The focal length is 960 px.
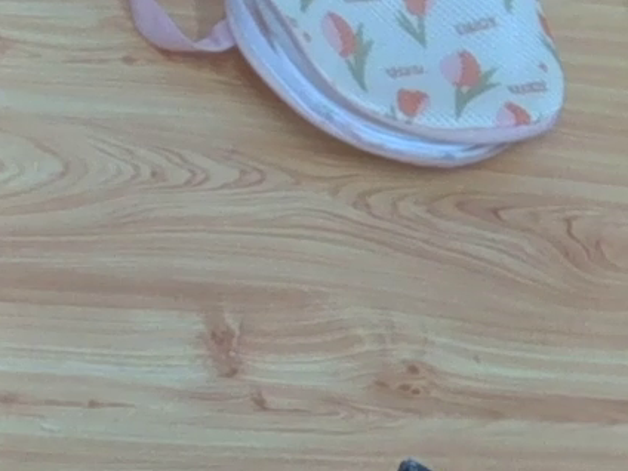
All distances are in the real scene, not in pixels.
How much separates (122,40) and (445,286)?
0.706 feet

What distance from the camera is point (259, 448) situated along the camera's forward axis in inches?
16.72

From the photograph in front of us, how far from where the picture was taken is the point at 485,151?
20.70 inches

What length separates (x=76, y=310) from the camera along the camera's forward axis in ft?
1.425

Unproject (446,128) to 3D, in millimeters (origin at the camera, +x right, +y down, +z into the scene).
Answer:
(64, -52, 513)

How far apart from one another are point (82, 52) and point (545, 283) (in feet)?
0.885

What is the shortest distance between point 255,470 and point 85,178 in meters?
0.168

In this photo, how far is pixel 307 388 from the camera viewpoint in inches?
17.60

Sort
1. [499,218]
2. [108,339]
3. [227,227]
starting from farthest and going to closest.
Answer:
[499,218]
[227,227]
[108,339]

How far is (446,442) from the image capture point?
453 mm

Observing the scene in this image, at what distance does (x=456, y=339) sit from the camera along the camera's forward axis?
1.589ft

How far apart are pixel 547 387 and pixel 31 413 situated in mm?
247

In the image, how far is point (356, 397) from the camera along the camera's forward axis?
45.2cm

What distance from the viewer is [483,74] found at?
0.547 meters

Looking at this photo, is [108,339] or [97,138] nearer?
[108,339]

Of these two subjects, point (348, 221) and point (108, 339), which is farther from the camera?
point (348, 221)

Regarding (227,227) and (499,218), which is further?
(499,218)

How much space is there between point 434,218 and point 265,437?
0.516ft

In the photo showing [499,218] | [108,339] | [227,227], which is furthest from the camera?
[499,218]

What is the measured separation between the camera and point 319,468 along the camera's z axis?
0.428 meters

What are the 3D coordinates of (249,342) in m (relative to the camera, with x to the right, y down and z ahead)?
(-0.031, 0.050, 0.451)

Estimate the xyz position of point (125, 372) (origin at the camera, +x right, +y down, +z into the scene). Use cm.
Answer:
(-8.6, 6.2, 42.5)

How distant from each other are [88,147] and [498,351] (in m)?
0.227
